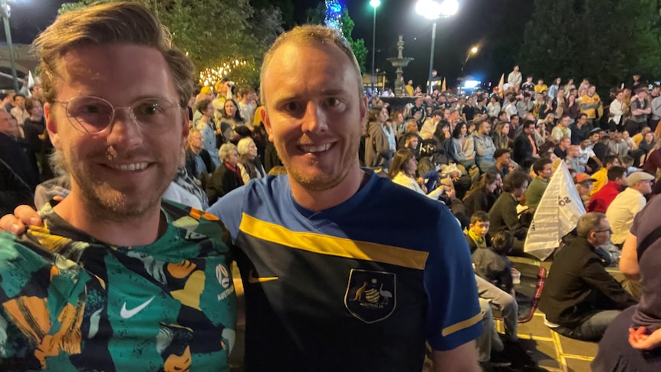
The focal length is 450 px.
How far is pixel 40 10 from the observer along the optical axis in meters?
23.6

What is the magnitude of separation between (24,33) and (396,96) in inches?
829

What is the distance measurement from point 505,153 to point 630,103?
8.33 meters

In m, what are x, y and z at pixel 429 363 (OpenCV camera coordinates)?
(0.75, 1.35, 3.41)

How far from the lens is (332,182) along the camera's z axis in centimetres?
154

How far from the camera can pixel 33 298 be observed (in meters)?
1.11

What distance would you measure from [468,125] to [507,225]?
627cm

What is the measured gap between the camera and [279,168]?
3.69 metres

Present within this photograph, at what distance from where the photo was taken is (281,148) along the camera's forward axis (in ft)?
5.19

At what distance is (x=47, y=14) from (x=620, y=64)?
29.0 metres

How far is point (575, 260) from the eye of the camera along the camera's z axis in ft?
14.5

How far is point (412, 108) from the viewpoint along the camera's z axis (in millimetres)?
15719

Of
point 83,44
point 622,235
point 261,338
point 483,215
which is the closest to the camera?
point 83,44

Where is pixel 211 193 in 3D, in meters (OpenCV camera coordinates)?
(-1.41, 0.09, 5.32)

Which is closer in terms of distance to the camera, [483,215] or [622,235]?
[483,215]

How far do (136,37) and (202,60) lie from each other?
13.9 m

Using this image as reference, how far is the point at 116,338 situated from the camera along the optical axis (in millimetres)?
1211

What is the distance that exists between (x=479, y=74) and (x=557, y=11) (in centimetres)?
918

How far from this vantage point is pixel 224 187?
5.34m

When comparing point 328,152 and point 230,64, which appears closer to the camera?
point 328,152

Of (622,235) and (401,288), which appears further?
(622,235)

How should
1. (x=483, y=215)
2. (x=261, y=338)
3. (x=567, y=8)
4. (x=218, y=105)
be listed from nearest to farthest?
(x=261, y=338), (x=483, y=215), (x=218, y=105), (x=567, y=8)

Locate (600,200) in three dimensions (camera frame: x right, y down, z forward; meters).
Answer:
(3.95, 0.21, 6.57)
